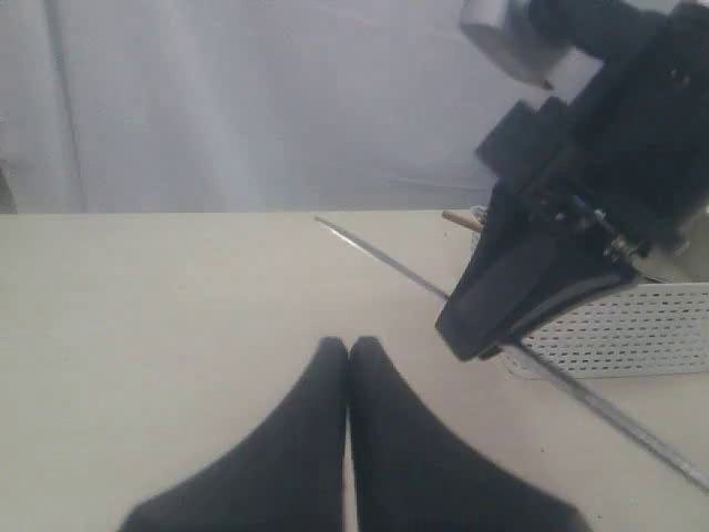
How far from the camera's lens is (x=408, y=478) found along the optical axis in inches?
2.51

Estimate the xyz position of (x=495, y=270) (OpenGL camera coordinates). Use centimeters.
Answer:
(5.5, -1.1, -20.9)

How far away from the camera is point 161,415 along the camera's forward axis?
393mm

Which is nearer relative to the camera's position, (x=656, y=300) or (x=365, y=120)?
(x=656, y=300)

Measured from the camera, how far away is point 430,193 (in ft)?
3.053

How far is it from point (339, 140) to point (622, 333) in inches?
21.87

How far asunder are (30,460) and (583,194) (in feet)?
1.198

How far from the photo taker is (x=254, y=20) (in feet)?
2.483

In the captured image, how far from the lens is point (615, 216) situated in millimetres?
176

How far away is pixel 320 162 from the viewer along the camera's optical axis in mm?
886

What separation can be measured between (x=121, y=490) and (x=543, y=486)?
0.264 m

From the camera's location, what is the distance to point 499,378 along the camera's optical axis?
444 millimetres

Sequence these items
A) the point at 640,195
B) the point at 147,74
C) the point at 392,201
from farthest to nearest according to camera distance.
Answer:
the point at 392,201
the point at 147,74
the point at 640,195

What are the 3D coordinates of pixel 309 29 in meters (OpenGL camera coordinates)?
(-0.060, 0.297, -0.769)

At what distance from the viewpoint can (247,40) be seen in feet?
2.539

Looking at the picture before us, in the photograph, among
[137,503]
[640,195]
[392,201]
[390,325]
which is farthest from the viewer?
[392,201]

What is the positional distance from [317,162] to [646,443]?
624 millimetres

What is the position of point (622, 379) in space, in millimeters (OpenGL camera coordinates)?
(218, -112, -446)

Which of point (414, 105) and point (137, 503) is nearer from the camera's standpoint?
point (137, 503)

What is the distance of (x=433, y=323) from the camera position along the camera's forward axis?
0.512 meters

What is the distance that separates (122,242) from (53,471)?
1.071ft

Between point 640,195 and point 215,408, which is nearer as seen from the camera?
point 640,195

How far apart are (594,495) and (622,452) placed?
0.050 meters
